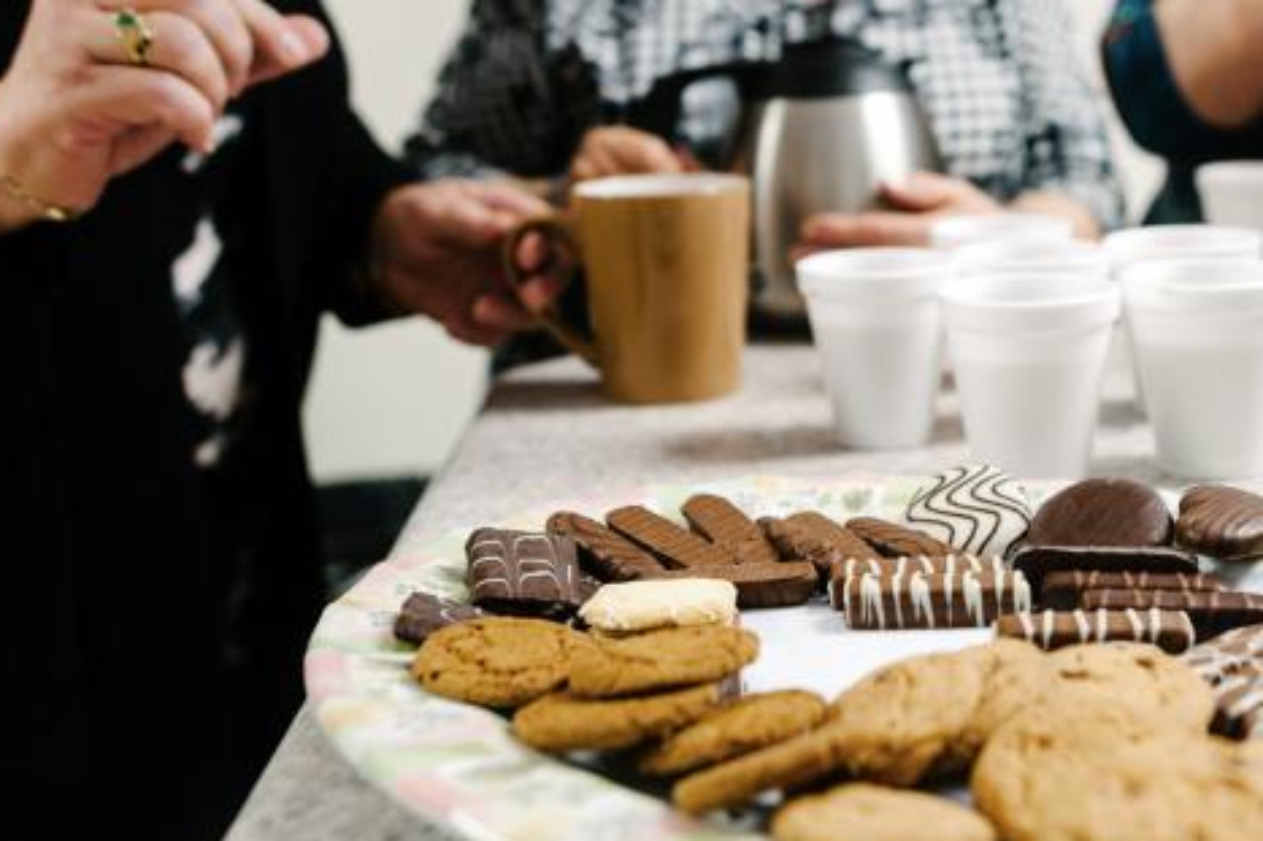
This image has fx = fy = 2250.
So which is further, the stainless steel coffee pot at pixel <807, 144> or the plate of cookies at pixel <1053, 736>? The stainless steel coffee pot.
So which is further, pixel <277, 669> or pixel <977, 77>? Pixel <977, 77>.
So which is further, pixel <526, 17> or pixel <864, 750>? Pixel <526, 17>.
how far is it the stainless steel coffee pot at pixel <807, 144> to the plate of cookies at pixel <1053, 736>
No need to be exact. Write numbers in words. Fifty-five centimetres.
